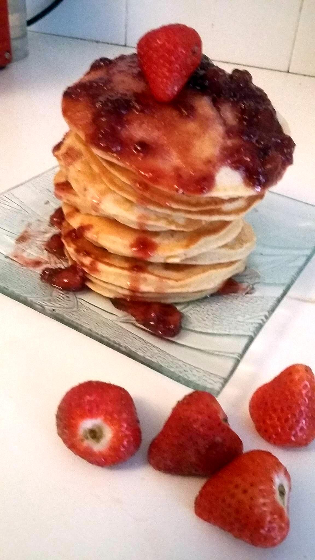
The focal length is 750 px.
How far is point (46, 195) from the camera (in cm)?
45.2
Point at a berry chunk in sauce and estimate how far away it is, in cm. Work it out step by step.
Location: (153, 316)
Endpoints: (111, 299), (181, 327)
Size in the image = sqrt((181 - 111)^2 + (327 - 299)^2) = 75 px
Actual size: about 3.6 cm
Depth = focal length * actual size / size in the image = 750 * 3.6 / 75 = 36.0 cm
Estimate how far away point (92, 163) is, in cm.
36.6
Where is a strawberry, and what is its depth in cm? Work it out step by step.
Location: (248, 499)
Endpoints: (203, 485), (286, 511)
Size in the image = sqrt((286 - 203)^2 + (511 - 485)^2) = 87 px
Actual size: about 3.3 cm
Depth = focal length * actual size / size in the image = 750 * 3.3 / 87 = 28.4 cm
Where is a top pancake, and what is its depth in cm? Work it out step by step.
Location: (181, 128)
Endpoints: (64, 99), (291, 157)
Size in the image = sqrt((291 - 64)^2 + (157 - 99)^2) = 234 px
Actual size: about 11.0 cm
Depth = focal length * actual size / size in the image = 750 * 11.0 / 234 = 35.3 cm
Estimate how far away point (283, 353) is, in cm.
36.5
